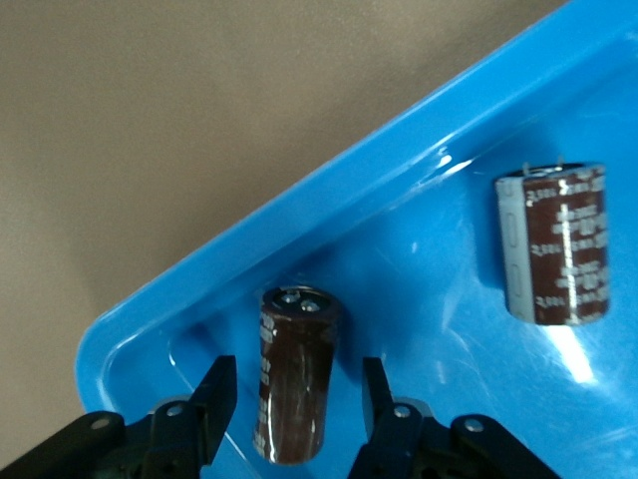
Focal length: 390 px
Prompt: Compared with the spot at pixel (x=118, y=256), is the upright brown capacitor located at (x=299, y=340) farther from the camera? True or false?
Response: False.

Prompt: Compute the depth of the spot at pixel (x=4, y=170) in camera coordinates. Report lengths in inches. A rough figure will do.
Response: Approximately 7 in.

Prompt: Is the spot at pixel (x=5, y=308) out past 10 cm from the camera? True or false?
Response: True.

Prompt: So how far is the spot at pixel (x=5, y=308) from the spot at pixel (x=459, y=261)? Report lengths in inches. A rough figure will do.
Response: Approximately 8 in.

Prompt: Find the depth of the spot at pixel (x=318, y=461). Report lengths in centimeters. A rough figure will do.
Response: Approximately 18 cm.

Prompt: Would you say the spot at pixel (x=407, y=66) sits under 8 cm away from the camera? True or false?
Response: False.

